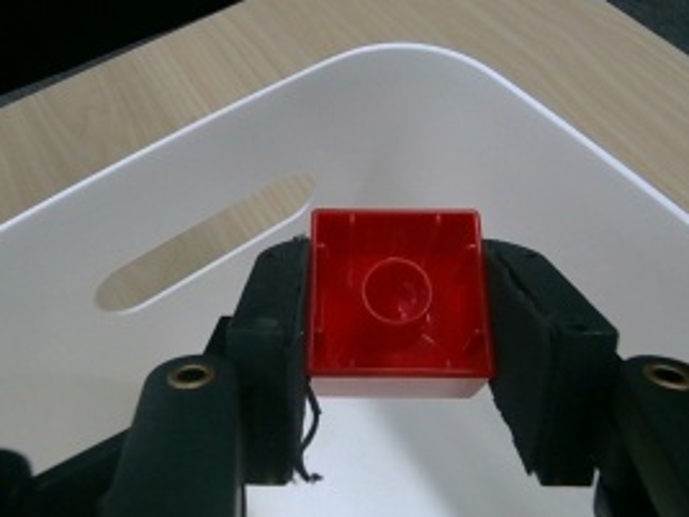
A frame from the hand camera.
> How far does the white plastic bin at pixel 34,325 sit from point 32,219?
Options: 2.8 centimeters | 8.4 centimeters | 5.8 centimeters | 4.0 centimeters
4.0 centimeters
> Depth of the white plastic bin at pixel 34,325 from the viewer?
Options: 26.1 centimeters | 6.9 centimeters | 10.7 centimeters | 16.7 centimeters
16.7 centimeters
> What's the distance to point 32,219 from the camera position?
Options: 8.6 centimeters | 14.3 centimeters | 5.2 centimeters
14.3 centimeters
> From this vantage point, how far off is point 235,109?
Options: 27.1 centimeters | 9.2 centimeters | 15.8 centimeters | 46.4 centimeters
15.8 centimeters
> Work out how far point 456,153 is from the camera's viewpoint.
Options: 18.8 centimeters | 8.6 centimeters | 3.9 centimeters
18.8 centimeters
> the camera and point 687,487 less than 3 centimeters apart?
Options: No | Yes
No
